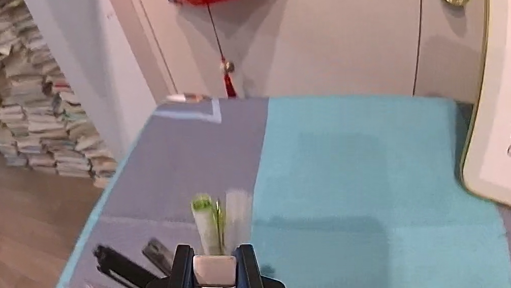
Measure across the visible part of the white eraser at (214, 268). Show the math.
Physical size ≈ 1.2 cm
Endpoints: (214, 255), (214, 286)
Apparent size = 286 - 255 = 31 px
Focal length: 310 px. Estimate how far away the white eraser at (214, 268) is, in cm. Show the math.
Depth = focal length × physical size / apparent size = 310 × 1.2 / 31 = 12.0 cm
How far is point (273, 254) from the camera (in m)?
0.252
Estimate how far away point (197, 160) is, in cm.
34.9
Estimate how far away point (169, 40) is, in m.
0.599
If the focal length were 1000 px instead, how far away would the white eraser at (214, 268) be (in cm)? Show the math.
Depth = focal length × physical size / apparent size = 1000 × 1.2 / 31 = 38.7 cm
